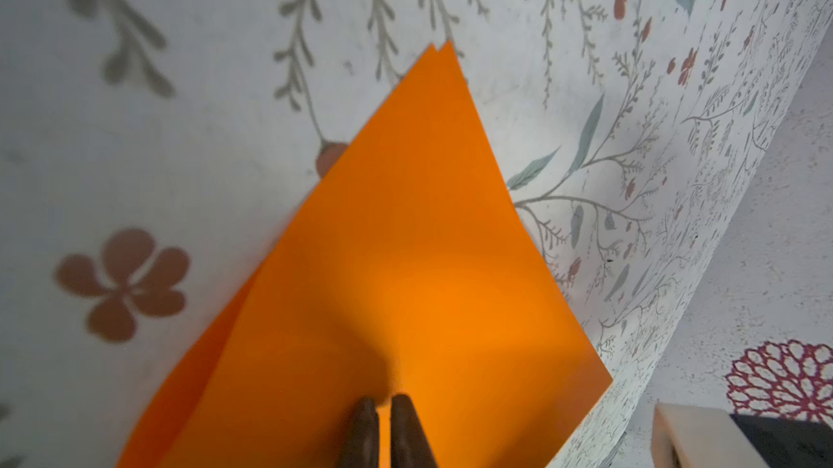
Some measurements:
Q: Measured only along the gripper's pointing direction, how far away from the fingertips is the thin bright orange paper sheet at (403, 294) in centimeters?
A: around 0.9 centimetres
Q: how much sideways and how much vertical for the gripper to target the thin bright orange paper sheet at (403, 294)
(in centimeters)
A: 0.5 centimetres to the right, 3.4 centimetres up
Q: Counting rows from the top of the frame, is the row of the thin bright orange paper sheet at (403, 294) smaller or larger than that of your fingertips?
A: smaller
